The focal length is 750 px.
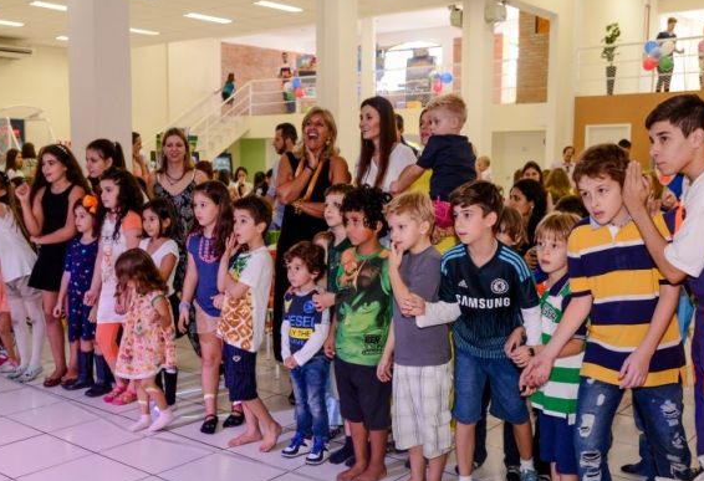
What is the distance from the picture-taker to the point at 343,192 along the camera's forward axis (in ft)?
10.9

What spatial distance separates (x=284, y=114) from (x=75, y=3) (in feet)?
37.9

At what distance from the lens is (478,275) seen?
2.82m

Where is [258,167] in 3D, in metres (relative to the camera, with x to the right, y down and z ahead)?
(-2.34, -1.82, 18.51)

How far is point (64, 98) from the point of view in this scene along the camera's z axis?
1708 cm

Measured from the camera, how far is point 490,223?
2808 millimetres

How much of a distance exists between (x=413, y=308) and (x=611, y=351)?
0.73 meters

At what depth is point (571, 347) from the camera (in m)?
2.74

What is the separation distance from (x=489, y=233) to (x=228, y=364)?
1.50 metres

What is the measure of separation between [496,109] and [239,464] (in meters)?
12.1

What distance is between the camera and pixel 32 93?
16417 millimetres

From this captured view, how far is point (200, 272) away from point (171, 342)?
1.36 ft

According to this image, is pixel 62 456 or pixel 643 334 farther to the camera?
pixel 62 456

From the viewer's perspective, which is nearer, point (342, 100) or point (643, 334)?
point (643, 334)

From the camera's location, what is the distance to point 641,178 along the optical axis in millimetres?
2282

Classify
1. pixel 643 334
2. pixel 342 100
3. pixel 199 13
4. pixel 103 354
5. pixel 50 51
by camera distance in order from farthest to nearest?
pixel 50 51 > pixel 199 13 > pixel 342 100 > pixel 103 354 > pixel 643 334

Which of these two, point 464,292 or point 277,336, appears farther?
point 277,336

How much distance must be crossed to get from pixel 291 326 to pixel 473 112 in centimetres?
911

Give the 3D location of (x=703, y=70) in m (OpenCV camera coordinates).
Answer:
(5.99, -2.90, 13.10)

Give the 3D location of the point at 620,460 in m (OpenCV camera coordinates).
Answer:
(1.26, 1.04, 3.54)

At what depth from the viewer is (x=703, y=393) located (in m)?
2.16

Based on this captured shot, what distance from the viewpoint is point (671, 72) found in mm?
13092

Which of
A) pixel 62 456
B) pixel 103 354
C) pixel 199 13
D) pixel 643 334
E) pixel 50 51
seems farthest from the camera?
pixel 50 51
